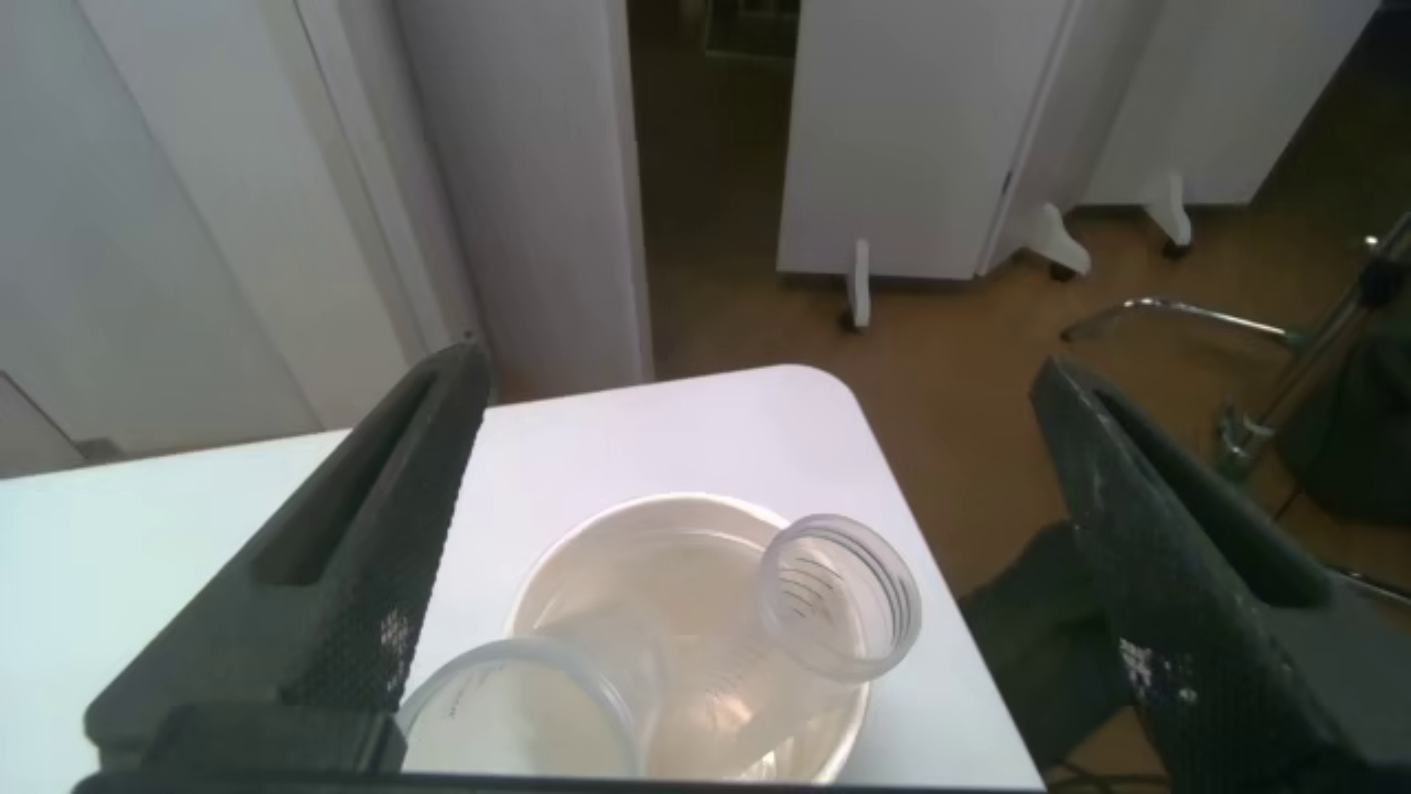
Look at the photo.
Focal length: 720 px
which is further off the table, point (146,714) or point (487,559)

Point (146,714).

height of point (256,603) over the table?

16.3 cm.

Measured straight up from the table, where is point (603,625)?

8.1 cm.

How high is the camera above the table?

23.0 cm.

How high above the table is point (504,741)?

8.4 cm.

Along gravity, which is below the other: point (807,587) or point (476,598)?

Point (476,598).

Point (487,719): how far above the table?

8.7 cm.

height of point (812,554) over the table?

10.0 cm.

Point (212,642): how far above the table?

16.5 cm.

